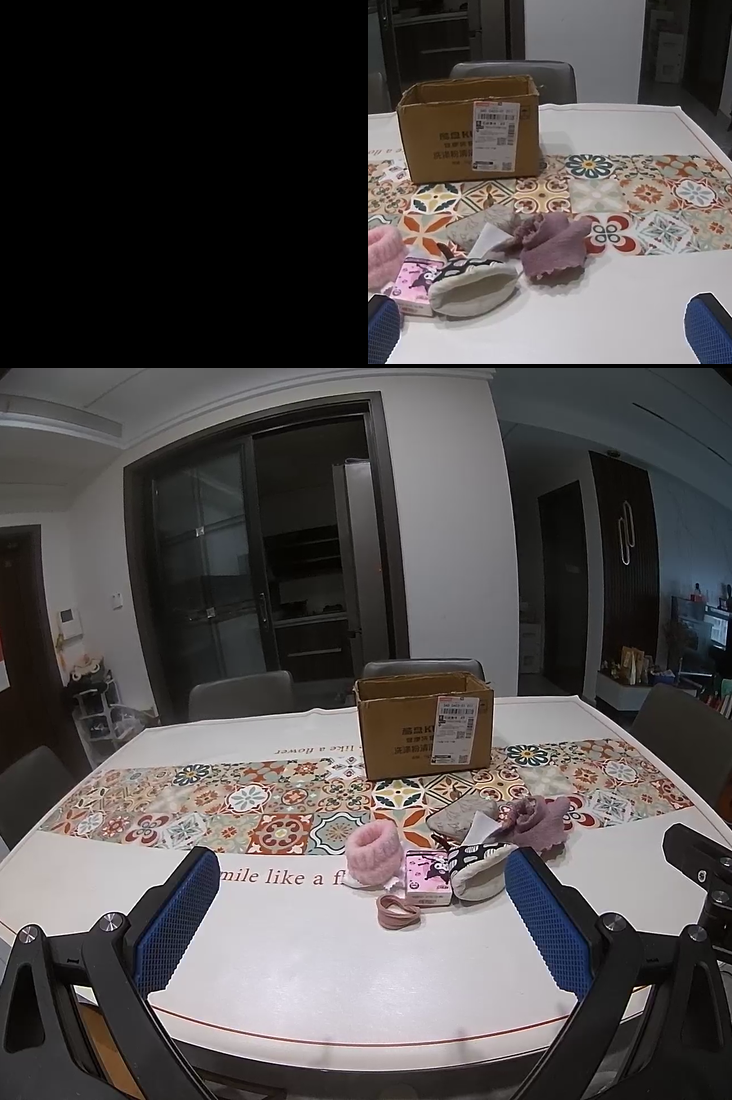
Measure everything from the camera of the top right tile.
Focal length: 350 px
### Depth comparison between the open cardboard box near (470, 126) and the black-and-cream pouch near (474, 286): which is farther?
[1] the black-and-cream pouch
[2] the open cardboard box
[2]

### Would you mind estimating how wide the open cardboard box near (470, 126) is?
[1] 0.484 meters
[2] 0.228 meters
[2]

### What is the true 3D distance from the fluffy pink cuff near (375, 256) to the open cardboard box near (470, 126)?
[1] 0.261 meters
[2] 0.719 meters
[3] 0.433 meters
[1]

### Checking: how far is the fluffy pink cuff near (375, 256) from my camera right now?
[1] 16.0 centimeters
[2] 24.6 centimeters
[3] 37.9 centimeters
[3]

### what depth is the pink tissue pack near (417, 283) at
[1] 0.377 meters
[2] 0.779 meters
[1]

